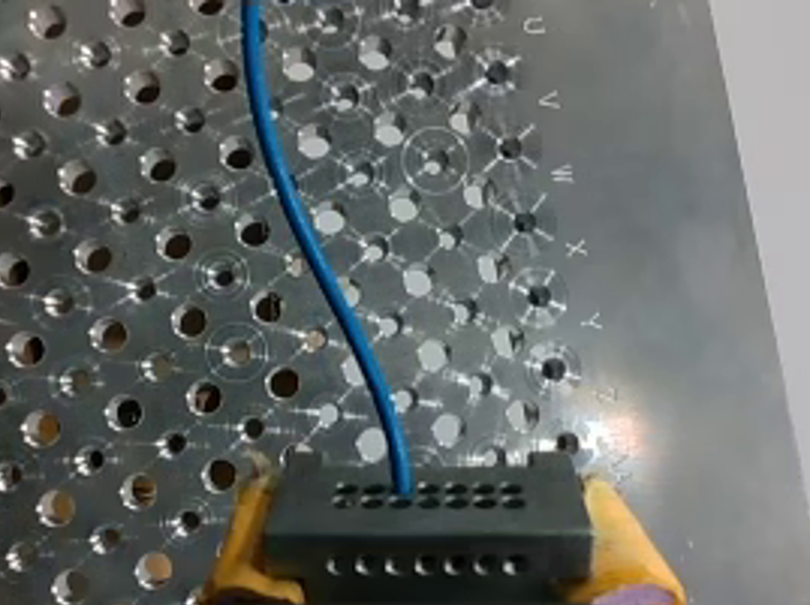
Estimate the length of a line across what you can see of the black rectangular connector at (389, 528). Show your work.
True size ≈ 3.9 cm
Edges: (266, 528), (588, 528)
Size in the image = 588 - 266 = 322 px
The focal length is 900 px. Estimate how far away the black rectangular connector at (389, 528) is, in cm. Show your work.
Depth = focal length * true size / size in the image = 900 * 3.9 / 322 = 10.9 cm
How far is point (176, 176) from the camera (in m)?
0.230
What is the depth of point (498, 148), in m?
0.239
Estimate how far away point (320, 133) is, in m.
0.236
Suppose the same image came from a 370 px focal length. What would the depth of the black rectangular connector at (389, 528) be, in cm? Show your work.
Depth = focal length * true size / size in the image = 370 * 3.9 / 322 = 4.5 cm
